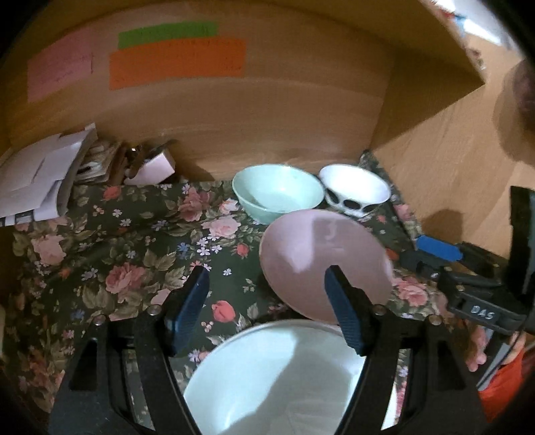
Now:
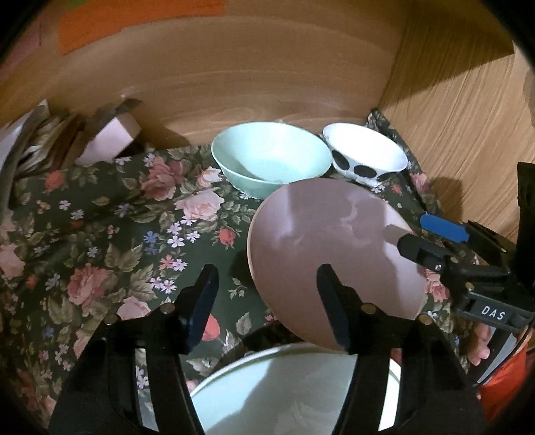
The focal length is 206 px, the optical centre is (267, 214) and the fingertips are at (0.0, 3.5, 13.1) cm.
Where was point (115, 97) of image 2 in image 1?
[156, 133]
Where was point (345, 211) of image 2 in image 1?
[330, 233]
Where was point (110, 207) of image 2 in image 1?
[150, 221]
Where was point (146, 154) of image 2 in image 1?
[183, 184]
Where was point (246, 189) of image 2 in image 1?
[257, 217]
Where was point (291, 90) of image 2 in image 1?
[294, 138]
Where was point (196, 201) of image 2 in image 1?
[218, 223]
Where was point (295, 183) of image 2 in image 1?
[294, 212]
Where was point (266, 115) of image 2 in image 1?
[274, 158]
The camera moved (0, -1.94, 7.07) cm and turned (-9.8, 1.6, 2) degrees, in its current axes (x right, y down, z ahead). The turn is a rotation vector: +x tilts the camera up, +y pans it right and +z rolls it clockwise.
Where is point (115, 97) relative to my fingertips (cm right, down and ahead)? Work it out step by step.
Match in image 1: (156, 133)
Lens distortion: too large to triangulate
Estimated depth ≈ 16.6 cm
Right of the camera ≈ -18.4 cm
Down from the camera ≈ -14.3 cm
From the fingertips = (right, down, depth) - fingertips = (-18.4, -14.3, 16.6) - (0.0, 3.5, 13.1) = (-18.4, -17.8, 3.5) cm
Between the fingers? no
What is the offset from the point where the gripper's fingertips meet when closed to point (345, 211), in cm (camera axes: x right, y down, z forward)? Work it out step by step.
Match in image 1: (330, 233)
Lens distortion: small
Corrected for the turn = (330, 233) rotated by (9.8, -1.6, -2) degrees = (324, 196)
Parallax in x = 324 - 345 = -21 px
Pixels from centre = 324 - 267 = 57 px
Depth = (focal length · move right - pixels from centre · move ahead) / parallax = (206 · 0 - 57 · 7.07) / (-21) = (0 - 402.99) / (-21) = -402.99 / (-21) = 19.2 cm
Right of the camera ≈ 7.7 cm
Down from the camera ≈ -0.3 cm
From the fingertips = (right, down, depth) - fingertips = (7.7, -0.3, 19.2) - (0.0, 3.5, 13.1) = (7.7, -3.8, 6.1) cm
Between the fingers? no
